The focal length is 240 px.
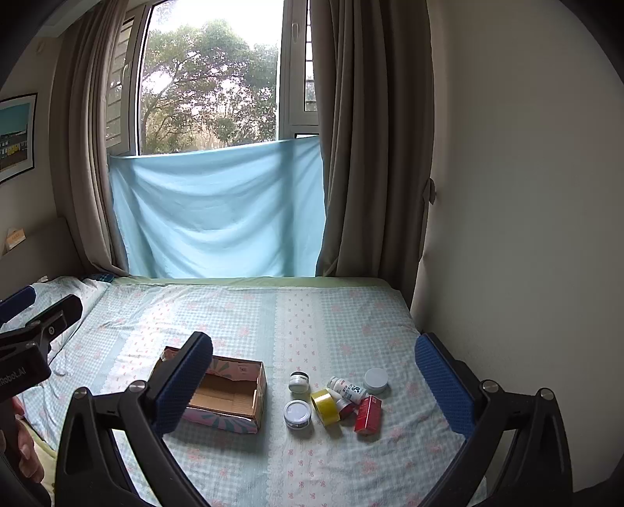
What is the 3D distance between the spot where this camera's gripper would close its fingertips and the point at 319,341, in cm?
68.6

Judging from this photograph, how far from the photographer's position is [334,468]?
40.3cm

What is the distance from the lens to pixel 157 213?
1.132 m

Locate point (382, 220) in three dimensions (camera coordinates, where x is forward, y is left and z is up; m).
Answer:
(1.021, -0.317, 0.202)

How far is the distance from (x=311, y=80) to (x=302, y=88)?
6.2 cm

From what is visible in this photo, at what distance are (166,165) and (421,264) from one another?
4.611 ft

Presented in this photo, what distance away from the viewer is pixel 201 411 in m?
0.446

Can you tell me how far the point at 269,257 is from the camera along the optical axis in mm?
1305

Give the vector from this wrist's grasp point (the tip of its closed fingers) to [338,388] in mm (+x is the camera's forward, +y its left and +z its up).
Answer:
(456, -72, -294)

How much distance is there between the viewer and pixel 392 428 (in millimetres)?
485

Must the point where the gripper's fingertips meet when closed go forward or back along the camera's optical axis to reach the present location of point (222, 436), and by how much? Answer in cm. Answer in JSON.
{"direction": "forward", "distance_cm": 33.6}

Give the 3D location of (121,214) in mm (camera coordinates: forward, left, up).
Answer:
(1110, 1184, 320)

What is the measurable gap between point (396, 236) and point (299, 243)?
51.2cm

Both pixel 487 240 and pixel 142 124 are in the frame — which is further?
pixel 142 124

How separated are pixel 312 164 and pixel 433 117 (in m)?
0.617

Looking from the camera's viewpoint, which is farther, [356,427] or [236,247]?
[236,247]

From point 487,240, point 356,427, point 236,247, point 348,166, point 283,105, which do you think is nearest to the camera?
point 356,427

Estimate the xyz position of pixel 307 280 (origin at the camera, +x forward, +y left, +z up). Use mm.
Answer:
(1090, 21, -67)

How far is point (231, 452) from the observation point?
0.428 metres

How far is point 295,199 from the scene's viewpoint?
116.6cm

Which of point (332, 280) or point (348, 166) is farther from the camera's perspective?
point (332, 280)

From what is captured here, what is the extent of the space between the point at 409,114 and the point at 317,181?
1.803ft

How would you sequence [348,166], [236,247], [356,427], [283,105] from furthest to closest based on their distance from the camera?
[236,247], [283,105], [348,166], [356,427]

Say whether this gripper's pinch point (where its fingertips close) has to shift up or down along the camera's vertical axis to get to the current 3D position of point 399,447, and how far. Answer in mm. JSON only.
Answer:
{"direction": "down", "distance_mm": 409}

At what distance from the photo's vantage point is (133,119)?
2.902 feet

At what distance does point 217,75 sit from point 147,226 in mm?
939

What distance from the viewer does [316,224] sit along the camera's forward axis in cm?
123.8
